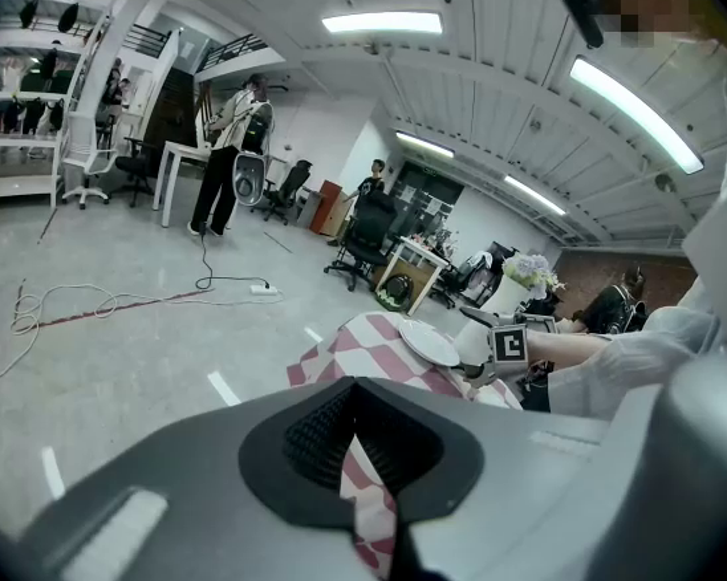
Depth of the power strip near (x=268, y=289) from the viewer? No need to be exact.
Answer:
Depth: 1.4 m.
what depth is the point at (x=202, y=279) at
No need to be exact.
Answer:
Somewhere near 1.1 m.
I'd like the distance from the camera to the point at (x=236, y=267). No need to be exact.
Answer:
Around 1.5 m.
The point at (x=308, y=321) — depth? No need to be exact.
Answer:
That's 1.4 m.
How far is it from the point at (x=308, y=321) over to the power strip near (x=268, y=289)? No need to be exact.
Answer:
Straight line: 0.4 m.
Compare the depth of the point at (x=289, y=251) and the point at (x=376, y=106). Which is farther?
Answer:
The point at (x=376, y=106) is further away.
